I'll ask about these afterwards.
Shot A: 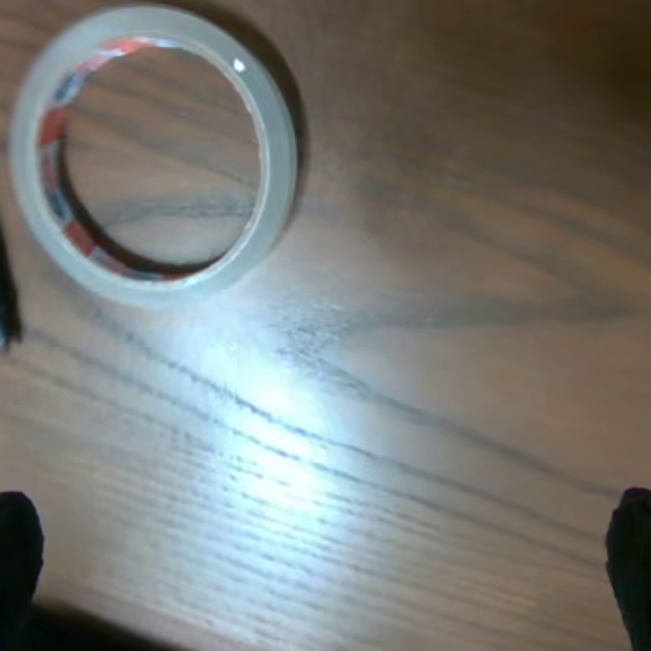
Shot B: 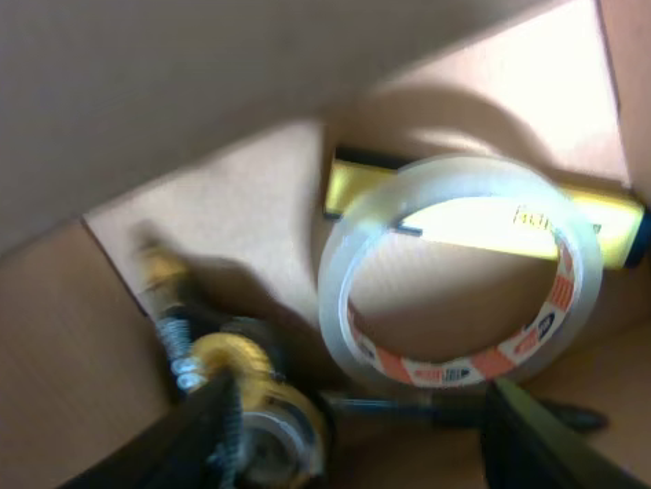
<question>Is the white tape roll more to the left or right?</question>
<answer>Right.</answer>
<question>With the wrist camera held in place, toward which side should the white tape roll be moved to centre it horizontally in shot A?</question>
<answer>Right.</answer>
